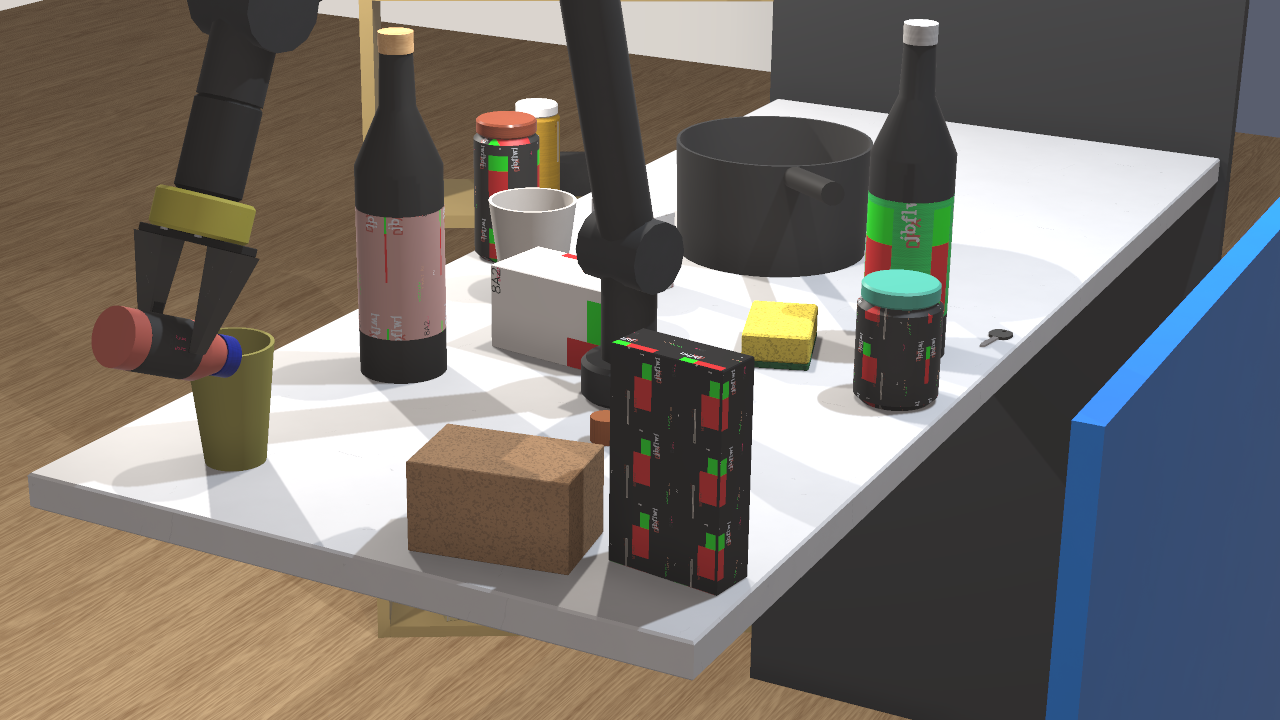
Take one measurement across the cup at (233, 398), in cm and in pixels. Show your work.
Actual span ≈ 5.9 cm
Edge pixels: (193, 396), (270, 401)
Span in pixels = √((270 − 193)² + (401 − 396)²) = 77 px
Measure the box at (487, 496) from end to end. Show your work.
Actual span ≈ 14.5 cm
Edge pixels: (406, 485), (603, 512)
Span in pixels = √((603 − 406)² + (512 − 485)²) = 199 px
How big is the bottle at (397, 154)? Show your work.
Actual span ≈ 30.7 cm
Edge pixels: (395, 27), (403, 383)
Span in pixels = √((403 − 395)² + (383 − 27)²) = 356 px
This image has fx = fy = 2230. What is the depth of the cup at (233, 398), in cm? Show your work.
Distance from the camera = focal length × actual span ÷ span in pixels = 2230 × 5.9 ÷ 77 = 170.9 cm
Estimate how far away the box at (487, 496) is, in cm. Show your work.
Distance from the camera = focal length × actual span ÷ span in pixels = 2230 × 14.5 ÷ 199 = 162.5 cm
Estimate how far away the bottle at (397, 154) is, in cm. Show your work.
Distance from the camera = focal length × actual span ÷ span in pixels = 2230 × 30.7 ÷ 356 = 192.3 cm
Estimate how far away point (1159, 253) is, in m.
2.742
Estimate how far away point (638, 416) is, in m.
1.555
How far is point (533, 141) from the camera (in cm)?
222.2
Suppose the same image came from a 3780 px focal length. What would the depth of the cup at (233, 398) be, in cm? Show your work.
Distance from the camera = focal length × actual span ÷ span in pixels = 3780 × 5.9 ÷ 77 = 289.6 cm
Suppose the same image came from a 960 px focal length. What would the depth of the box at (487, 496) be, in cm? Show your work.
Distance from the camera = focal length × actual span ÷ span in pixels = 960 × 14.5 ÷ 199 = 69.9 cm
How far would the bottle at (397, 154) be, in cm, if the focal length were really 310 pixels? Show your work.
Distance from the camera = focal length × actual span ÷ span in pixels = 310 × 30.7 ÷ 356 = 26.7 cm
